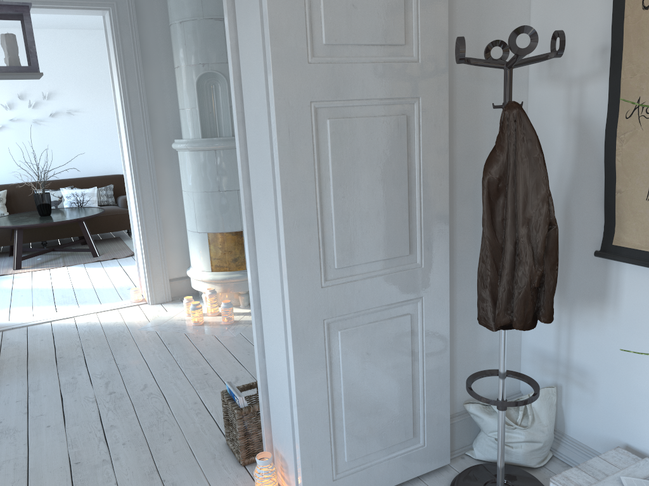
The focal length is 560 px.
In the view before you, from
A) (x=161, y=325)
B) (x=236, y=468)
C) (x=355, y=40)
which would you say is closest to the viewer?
(x=355, y=40)

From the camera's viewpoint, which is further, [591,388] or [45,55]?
[45,55]

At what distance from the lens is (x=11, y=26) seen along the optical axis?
2557 mm

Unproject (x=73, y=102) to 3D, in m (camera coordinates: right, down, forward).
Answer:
(-3.47, -2.09, 7.76)

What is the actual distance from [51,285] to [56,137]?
123 inches

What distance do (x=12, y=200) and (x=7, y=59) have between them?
217 inches

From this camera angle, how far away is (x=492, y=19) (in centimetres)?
211

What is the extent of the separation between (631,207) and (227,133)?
3.06 m

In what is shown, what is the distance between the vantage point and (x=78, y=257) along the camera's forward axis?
6644 mm

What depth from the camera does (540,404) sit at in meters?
2.29

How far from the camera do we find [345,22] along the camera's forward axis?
175 centimetres

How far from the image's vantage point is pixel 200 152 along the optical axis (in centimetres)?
419

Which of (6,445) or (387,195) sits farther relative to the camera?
(6,445)

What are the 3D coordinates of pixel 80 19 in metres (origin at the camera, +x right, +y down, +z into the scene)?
(-3.03, -2.91, 6.98)

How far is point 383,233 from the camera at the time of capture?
1.96 m

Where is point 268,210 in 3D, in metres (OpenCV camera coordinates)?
(-0.19, -0.15, 1.90)

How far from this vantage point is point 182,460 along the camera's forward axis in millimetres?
2484

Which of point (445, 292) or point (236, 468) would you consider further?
point (236, 468)

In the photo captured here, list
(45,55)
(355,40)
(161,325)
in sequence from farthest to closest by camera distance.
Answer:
(45,55), (161,325), (355,40)

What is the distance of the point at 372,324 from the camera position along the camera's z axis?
2.01m

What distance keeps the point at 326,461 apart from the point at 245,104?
1.29 metres

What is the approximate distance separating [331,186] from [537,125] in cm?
97

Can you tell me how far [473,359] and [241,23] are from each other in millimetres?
1607
